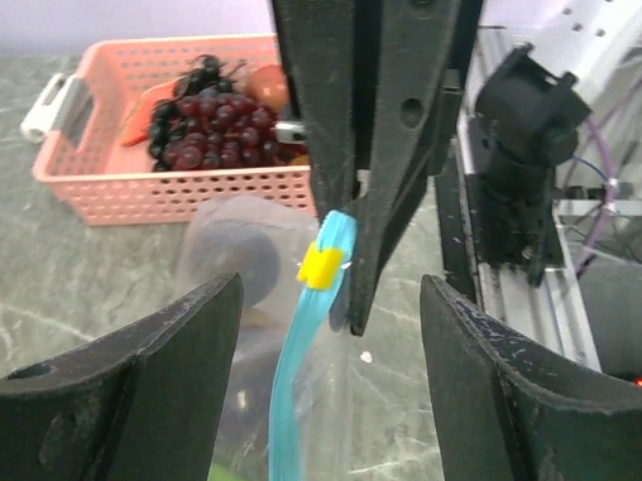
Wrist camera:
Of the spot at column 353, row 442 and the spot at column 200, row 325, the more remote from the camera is the spot at column 353, row 442.
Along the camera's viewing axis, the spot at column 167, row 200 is 47.3 centimetres out.
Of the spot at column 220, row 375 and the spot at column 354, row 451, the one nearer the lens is the spot at column 220, row 375.
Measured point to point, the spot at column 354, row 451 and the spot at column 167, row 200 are 27.8 centimetres apart.
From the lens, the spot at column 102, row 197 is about 46.8 centimetres away.
